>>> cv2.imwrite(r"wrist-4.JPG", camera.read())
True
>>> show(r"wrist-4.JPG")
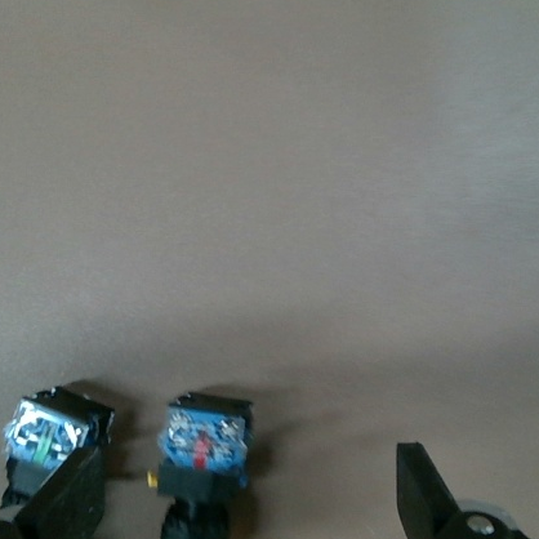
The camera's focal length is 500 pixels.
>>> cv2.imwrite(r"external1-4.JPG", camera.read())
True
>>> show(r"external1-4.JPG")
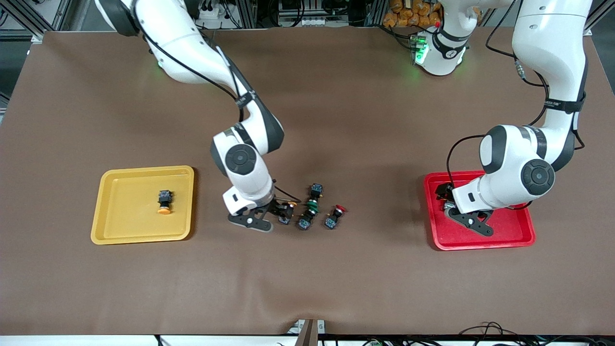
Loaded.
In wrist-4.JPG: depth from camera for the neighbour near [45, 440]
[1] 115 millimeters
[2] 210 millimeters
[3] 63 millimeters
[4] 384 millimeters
[2]
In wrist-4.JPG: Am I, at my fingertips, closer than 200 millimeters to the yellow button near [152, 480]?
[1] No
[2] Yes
[2]
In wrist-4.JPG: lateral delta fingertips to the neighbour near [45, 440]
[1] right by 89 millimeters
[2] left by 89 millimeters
[2]
